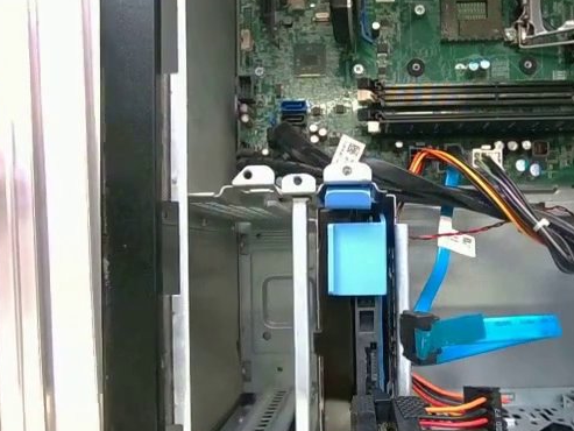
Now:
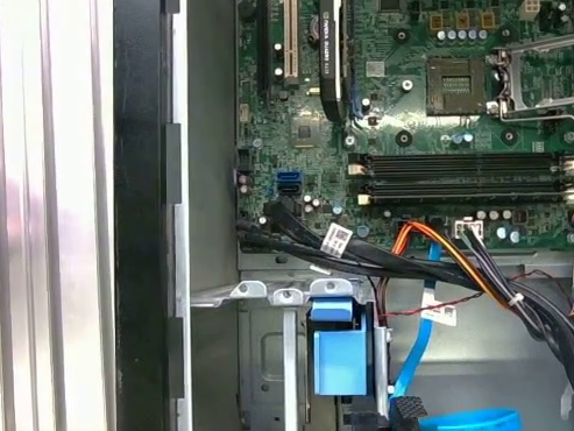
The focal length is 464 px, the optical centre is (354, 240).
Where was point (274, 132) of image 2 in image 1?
[277, 60]
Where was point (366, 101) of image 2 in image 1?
[376, 26]
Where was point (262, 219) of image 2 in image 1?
[265, 150]
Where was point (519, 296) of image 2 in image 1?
[545, 221]
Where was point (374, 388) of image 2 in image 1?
[394, 296]
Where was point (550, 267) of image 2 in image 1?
[572, 204]
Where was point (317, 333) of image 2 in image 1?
[331, 225]
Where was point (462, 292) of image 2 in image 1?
[482, 221]
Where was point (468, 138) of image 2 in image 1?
[485, 64]
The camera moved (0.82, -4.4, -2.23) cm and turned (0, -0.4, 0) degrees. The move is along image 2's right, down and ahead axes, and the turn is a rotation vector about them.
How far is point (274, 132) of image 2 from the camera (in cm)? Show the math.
In image 1: (277, 60)
Lens distortion: small
Corrected for the turn = (277, 60) rotated by (0, 0.4, 0) degrees = (280, 60)
Disparity in y = 60 − 132 = -72 px
Pixels from centre = 60 − 240 = -180 px
Depth = (focal length × move down − pixels from centre × move ahead) ÷ disparity = (464 × (-4.4) − (-180) × (-2.23)) ÷ (-72) = (-2041.6 − 401.4) ÷ (-72) = -2443 ÷ (-72) = 33.9 cm
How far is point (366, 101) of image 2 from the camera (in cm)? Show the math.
In image 1: (376, 26)
Lens distortion: small
Corrected for the turn = (376, 26) rotated by (0, 0.4, 0) degrees = (379, 26)
Disparity in y = 26 − 101 = -75 px
Pixels from centre = 26 − 240 = -214 px
Depth = (focal length × move down − pixels from centre × move ahead) ÷ disparity = (464 × (-4.4) − (-214) × (-2.23)) ÷ (-75) = (-2041.6 − 477.22) ÷ (-75) = -2518.82 ÷ (-75) = 33.6 cm
